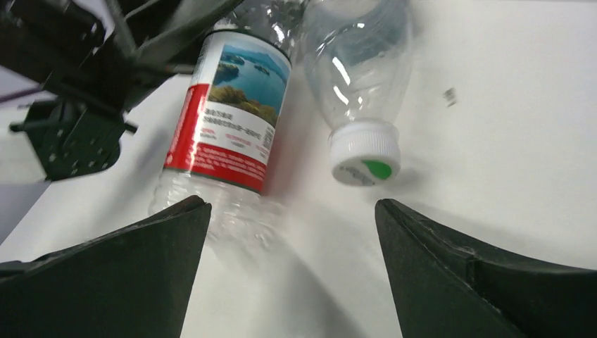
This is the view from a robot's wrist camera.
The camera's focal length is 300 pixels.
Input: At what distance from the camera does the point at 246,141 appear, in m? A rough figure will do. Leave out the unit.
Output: 0.17
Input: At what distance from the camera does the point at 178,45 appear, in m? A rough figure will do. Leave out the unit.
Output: 0.18
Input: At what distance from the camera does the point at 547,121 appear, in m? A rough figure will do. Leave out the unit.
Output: 0.13
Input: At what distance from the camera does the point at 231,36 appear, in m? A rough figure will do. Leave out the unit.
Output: 0.18
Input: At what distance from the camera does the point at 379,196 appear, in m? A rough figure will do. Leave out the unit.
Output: 0.16
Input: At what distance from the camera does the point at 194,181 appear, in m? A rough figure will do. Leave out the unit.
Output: 0.16
